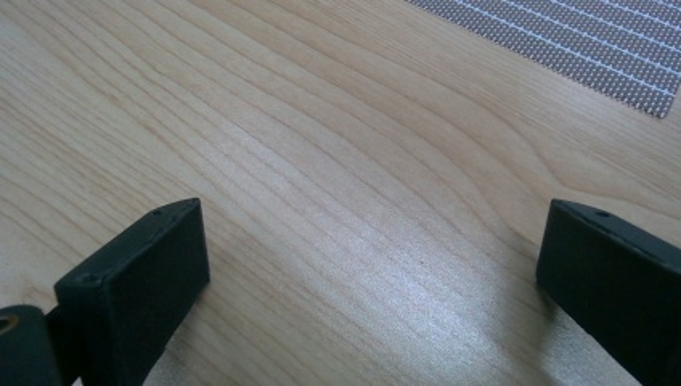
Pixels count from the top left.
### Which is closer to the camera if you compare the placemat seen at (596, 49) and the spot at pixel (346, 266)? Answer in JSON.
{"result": "spot at pixel (346, 266)"}

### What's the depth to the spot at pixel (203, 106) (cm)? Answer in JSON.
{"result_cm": 12.4}

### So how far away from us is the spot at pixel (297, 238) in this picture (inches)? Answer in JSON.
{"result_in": 4.0}

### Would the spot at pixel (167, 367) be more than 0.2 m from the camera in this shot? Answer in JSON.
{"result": false}

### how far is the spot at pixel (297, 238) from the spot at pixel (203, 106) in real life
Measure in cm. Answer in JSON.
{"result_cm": 6.1}

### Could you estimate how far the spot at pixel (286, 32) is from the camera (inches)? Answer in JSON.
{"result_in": 5.5}

